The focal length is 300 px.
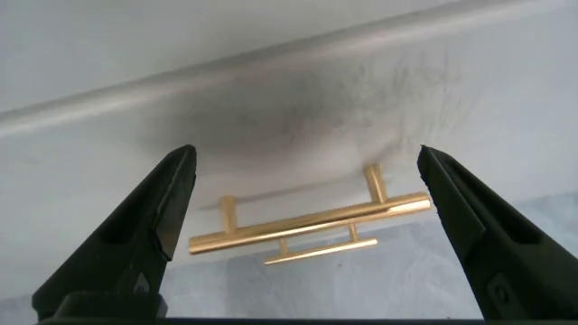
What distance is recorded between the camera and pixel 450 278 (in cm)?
51.5

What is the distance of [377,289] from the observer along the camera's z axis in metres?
0.53

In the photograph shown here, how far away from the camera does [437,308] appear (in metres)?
0.51

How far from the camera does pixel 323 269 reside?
1.809 ft

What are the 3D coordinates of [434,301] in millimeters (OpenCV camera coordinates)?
(255, 243, 508)

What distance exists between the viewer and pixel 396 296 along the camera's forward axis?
0.52m

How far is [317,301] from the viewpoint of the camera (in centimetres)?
53.7

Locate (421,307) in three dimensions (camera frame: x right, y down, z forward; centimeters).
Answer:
(23.2, 25.3, 51.0)

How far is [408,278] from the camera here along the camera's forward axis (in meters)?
0.53

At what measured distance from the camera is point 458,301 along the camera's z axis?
0.50 meters

